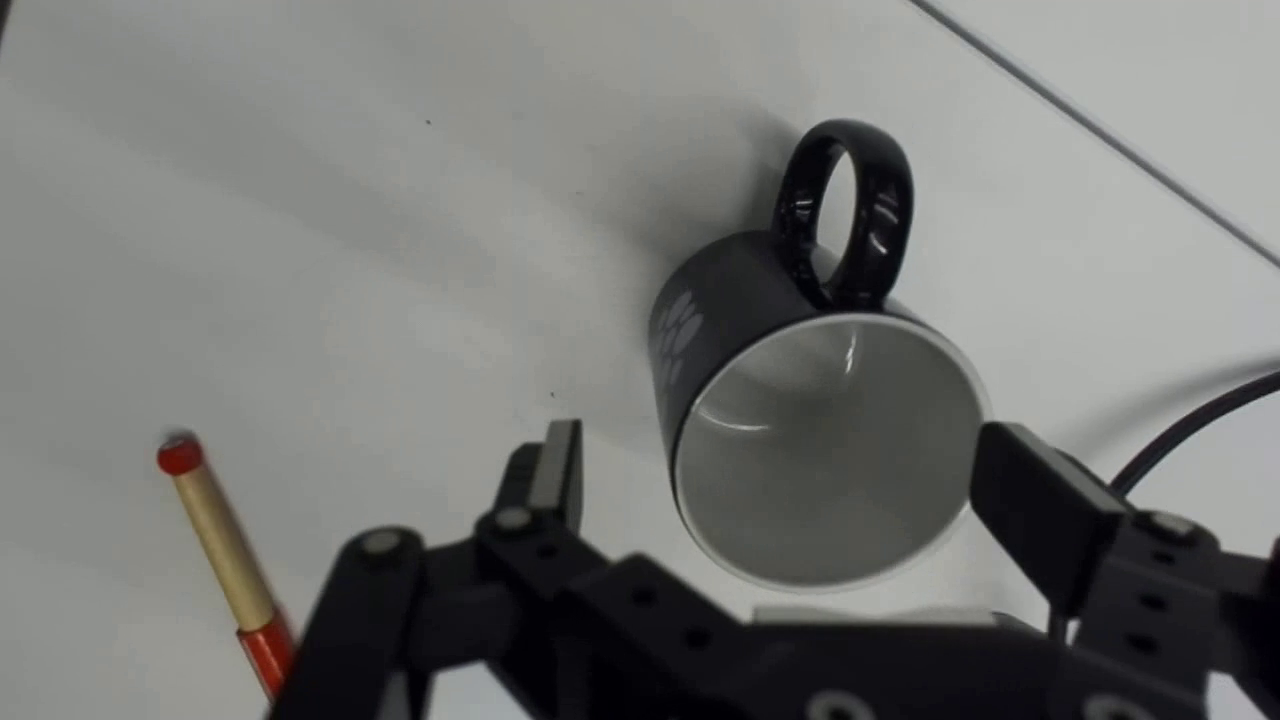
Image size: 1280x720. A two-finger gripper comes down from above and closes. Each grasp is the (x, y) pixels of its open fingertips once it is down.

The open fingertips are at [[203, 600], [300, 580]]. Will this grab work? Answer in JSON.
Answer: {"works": true}

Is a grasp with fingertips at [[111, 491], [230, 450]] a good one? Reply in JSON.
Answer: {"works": false, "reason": "slips"}

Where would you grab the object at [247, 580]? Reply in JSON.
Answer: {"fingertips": [[198, 570], [279, 555]]}

